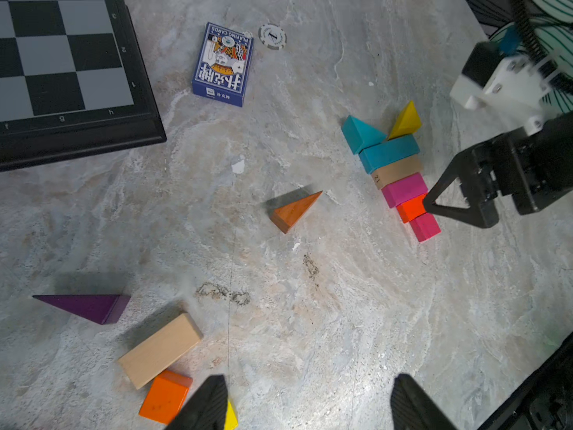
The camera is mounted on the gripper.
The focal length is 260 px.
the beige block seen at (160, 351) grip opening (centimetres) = 2.8
